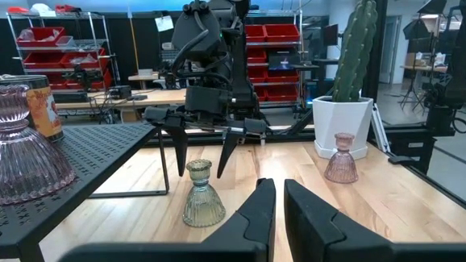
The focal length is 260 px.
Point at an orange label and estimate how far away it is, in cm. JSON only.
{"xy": [40, 99], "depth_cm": 35.2}
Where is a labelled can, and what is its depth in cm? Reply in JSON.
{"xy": [43, 118], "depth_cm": 35.7}
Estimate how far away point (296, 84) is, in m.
4.744
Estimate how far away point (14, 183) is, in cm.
21.2
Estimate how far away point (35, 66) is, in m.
3.659
